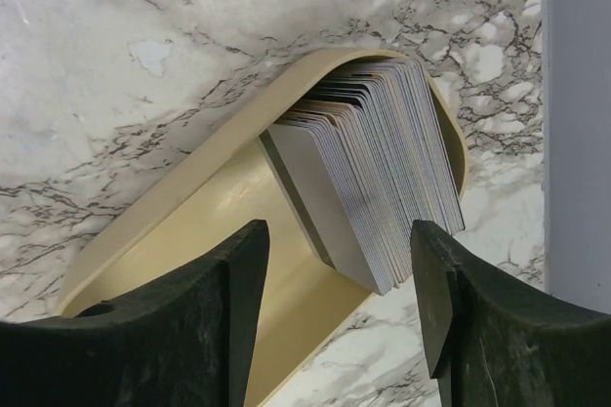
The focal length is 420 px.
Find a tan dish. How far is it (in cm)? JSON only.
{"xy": [221, 191], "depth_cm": 20.0}
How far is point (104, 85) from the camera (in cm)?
16.7
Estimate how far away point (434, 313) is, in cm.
11.1
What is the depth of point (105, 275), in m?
0.189
